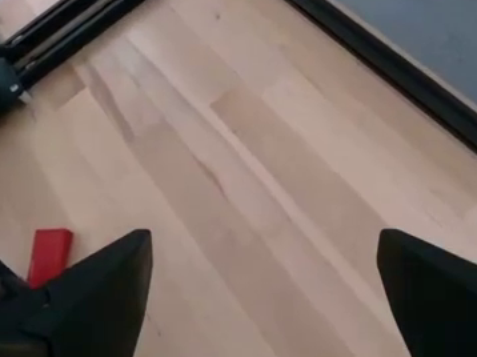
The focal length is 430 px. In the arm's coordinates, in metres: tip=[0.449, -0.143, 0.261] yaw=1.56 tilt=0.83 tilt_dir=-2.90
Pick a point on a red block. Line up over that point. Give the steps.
Red block: at (52, 239)
Where the gripper would land: (332, 336)
Error right in the image: about -0.260 m
Error up in the image: about 0.092 m
Image right, in the arm's axes = (cos(yaw), sin(yaw)) = (cos(1.56), sin(1.56)) = (0.011, 1.000)
Image up, in the arm's axes = (-sin(yaw), cos(yaw)) = (-1.000, 0.011)
Move = error right * image right + error up * image up = -0.260 * (0.011, 1.000) + 0.092 * (-1.000, 0.011) = (-0.095, -0.259) m
New position = tip + move = (0.449, -0.143) + (-0.095, -0.259) = (0.354, -0.402) m
Distance to move = sqrt((-0.095)^2 + (-0.259)^2) = 0.276 m
Lined up before moving (within 0.02 m)? 0.276 >= 0.02, so no
